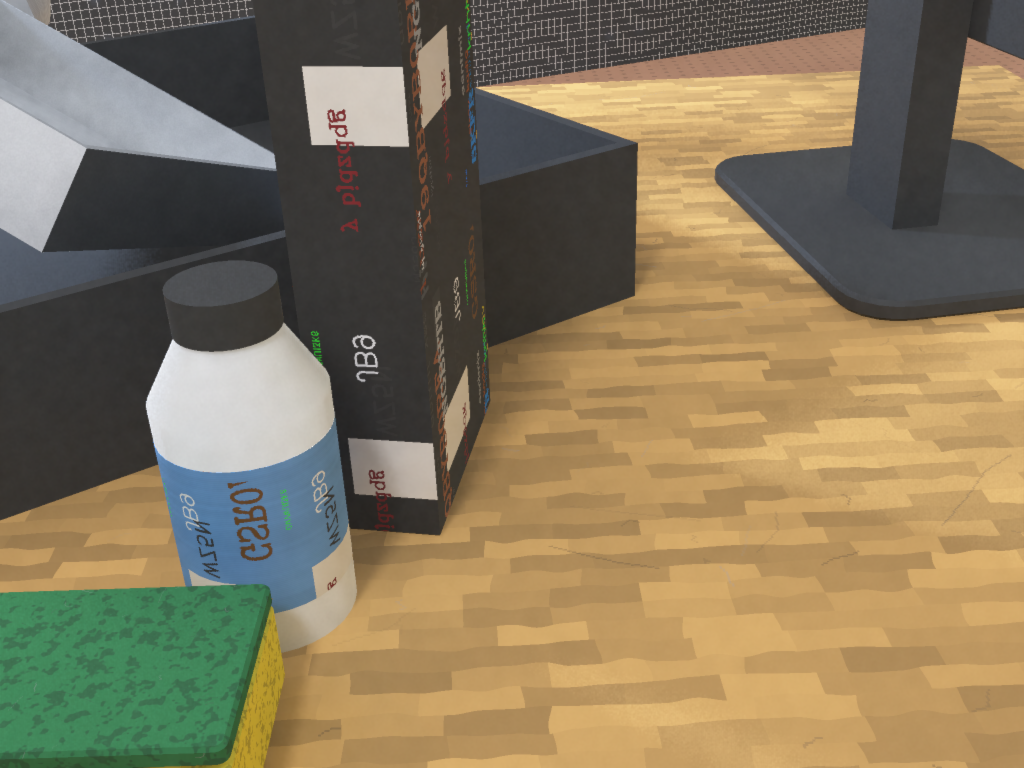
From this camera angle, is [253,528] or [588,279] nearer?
[253,528]

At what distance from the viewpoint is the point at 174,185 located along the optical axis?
461 mm

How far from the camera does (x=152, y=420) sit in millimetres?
304

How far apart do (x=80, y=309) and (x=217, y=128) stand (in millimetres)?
245

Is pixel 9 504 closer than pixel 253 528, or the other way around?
pixel 253 528

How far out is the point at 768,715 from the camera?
0.30 m

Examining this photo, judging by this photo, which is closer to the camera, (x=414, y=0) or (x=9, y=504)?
(x=414, y=0)

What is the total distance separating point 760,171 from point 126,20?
290.2 centimetres

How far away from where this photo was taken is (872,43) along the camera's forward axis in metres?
0.57

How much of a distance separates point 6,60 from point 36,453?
322 mm

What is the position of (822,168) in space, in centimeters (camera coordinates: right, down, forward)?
(18.2, -12.6, 66.2)

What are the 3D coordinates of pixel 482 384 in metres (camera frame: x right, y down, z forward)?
(-0.011, 0.000, 0.437)

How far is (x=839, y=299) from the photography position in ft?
1.71

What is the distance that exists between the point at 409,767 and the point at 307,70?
0.616 feet

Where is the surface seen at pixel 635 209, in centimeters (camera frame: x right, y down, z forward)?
(5.7, -8.0, 51.9)

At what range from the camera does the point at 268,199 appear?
0.56m

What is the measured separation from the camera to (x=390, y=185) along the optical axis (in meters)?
0.32

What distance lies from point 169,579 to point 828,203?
408 mm

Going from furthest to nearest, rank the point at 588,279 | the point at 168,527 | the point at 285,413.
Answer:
1. the point at 588,279
2. the point at 168,527
3. the point at 285,413

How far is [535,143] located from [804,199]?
0.530 feet

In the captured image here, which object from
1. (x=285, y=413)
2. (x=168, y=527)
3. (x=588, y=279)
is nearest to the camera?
(x=285, y=413)

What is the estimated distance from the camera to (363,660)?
0.33 m

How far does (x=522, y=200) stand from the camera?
18.82 inches
